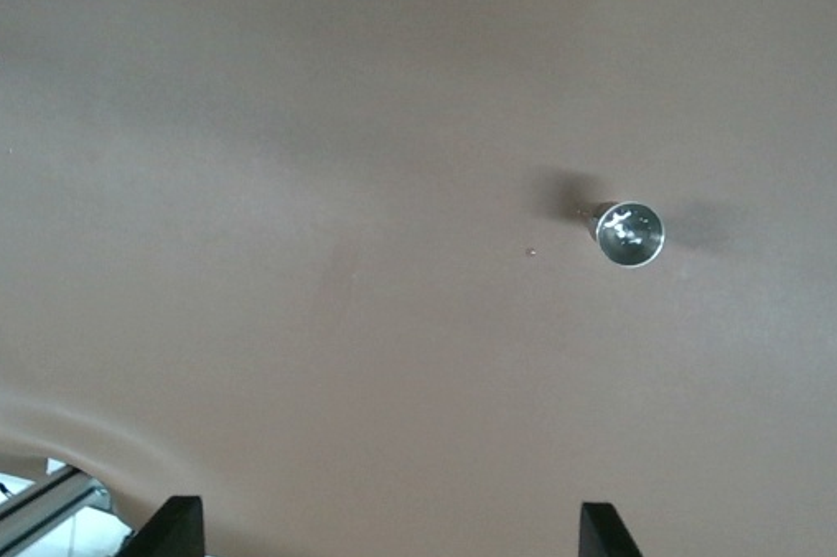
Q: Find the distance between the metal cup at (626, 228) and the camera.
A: 472 mm
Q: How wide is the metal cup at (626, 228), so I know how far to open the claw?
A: 51 mm
